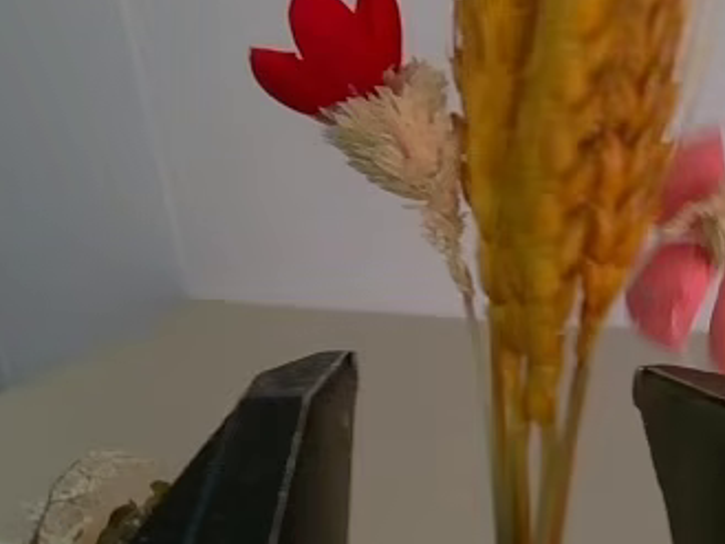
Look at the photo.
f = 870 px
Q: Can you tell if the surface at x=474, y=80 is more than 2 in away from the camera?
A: yep
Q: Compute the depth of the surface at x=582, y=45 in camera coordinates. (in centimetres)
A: about 10.0 cm
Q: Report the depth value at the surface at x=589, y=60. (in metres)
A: about 0.100 m
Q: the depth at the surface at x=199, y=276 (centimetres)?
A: about 96.6 cm
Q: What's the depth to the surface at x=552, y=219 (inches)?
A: about 4.1 in
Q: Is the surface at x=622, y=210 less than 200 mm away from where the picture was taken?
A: yep
